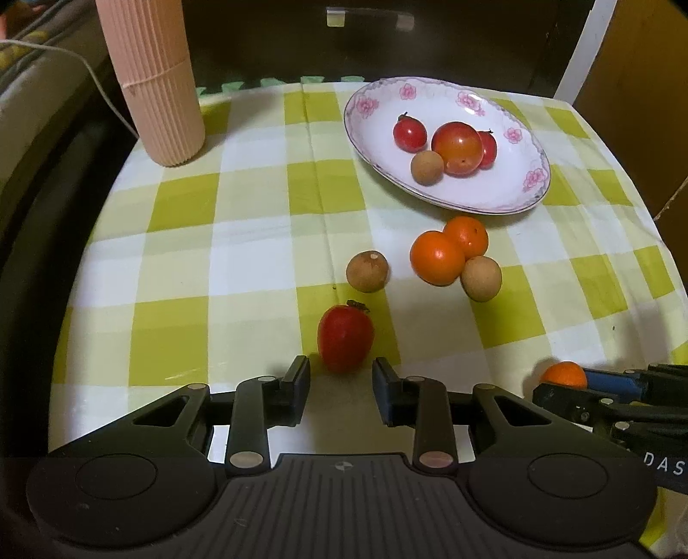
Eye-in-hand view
i need the depth for the tomato at <345, 338>
Answer in centimetres. -> Somewhere near 15.0 centimeters.
i need the depth for the point at <419, 338>
Answer in centimetres. -> Somewhere near 18.6 centimeters.
i need the depth for the pink ribbed tube at <151, 86>
Answer in centimetres. -> Somewhere near 15.9 centimeters.
i need the depth for the cloth at <258, 267>
Answer in centimetres. -> Somewhere near 19.9 centimeters.
i need the depth for the point at <104, 282>
Answer in centimetres. -> Somewhere near 18.3 centimeters.
i need the depth for the point at <547, 323>
Answer in centimetres. -> Somewhere near 19.5 centimeters.
Quick one: depth of the point at <497, 377>, in centimetres? -> Looks like 17.8 centimeters.
